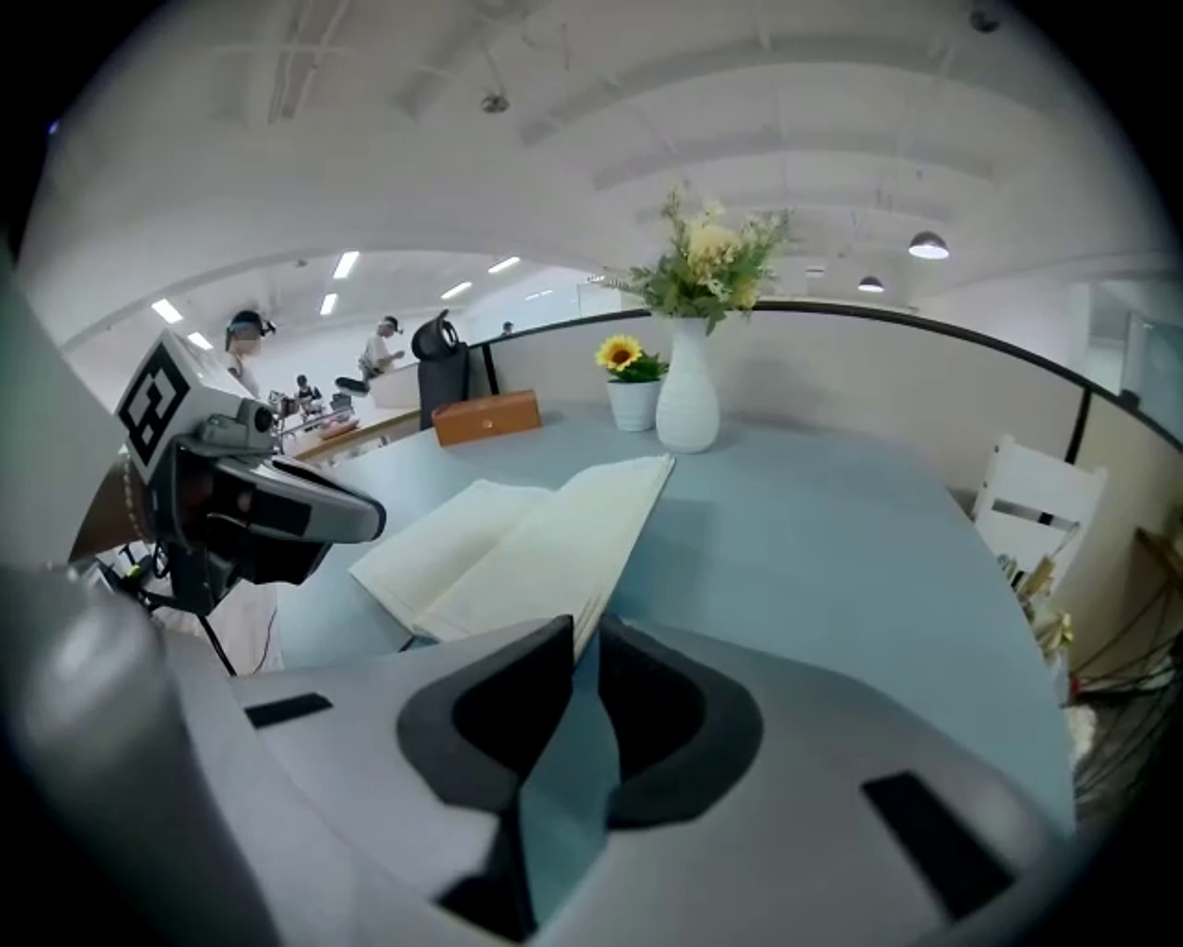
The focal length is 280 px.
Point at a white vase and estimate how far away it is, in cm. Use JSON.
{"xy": [688, 405], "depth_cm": 39.3}
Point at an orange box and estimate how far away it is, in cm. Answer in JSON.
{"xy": [477, 418], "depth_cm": 59.5}
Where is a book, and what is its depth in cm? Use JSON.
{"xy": [466, 548], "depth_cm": 24.8}
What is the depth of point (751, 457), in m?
0.387
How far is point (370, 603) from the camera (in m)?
0.198
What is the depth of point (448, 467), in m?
0.474
